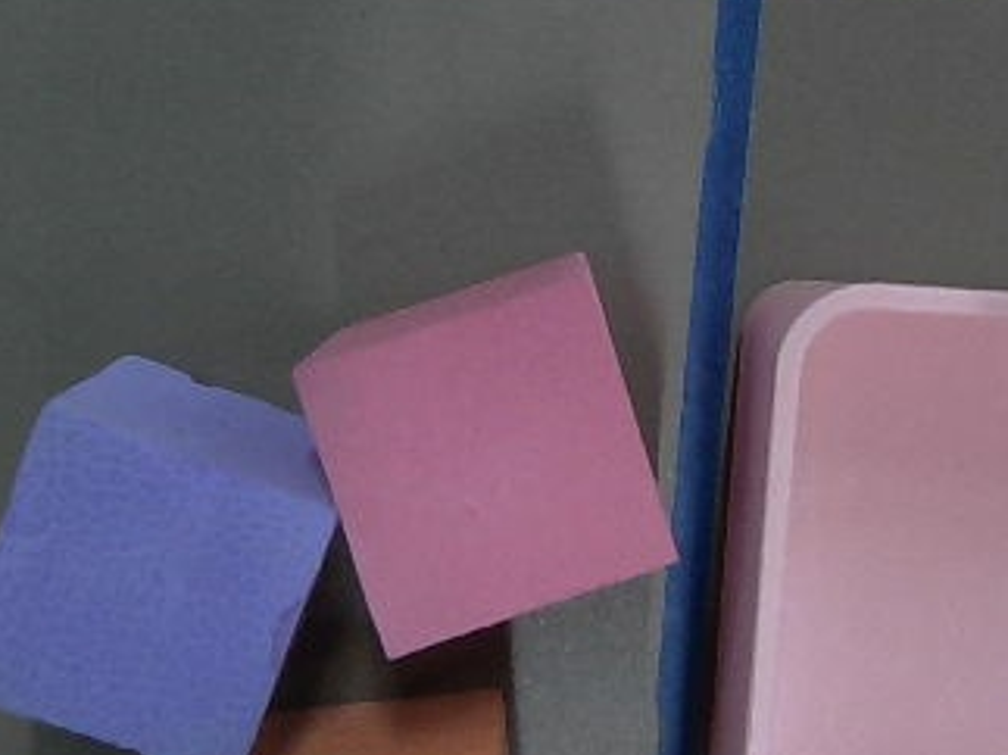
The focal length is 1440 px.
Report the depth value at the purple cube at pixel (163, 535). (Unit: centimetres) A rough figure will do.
28 centimetres
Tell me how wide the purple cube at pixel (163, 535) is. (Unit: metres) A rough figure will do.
0.06 metres
